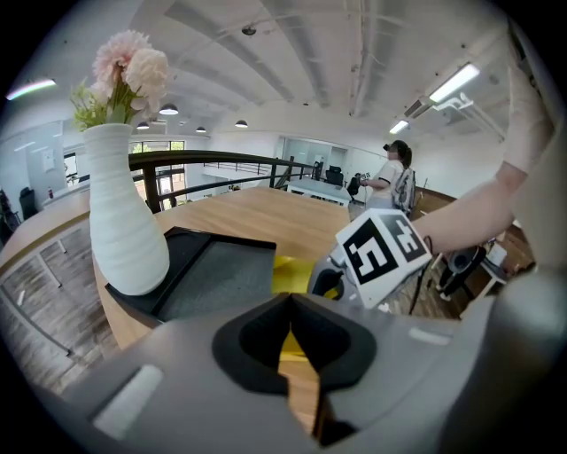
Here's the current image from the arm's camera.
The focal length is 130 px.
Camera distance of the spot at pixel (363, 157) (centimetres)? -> 459.2 centimetres
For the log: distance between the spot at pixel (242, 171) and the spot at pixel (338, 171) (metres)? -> 5.095 metres
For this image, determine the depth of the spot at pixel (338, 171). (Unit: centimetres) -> 314.5 centimetres
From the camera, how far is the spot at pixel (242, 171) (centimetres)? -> 645.8 centimetres
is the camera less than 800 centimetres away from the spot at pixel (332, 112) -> yes
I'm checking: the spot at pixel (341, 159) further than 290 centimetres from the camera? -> yes
